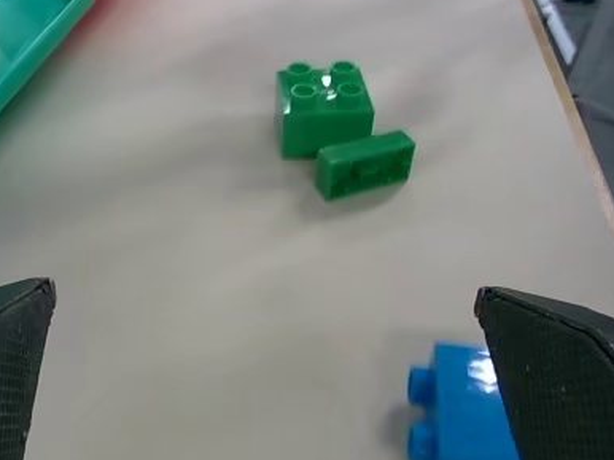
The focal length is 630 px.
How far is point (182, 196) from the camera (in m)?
0.216
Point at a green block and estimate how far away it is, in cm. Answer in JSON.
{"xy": [373, 163], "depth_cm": 20.8}
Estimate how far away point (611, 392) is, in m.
0.069
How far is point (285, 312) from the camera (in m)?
0.175
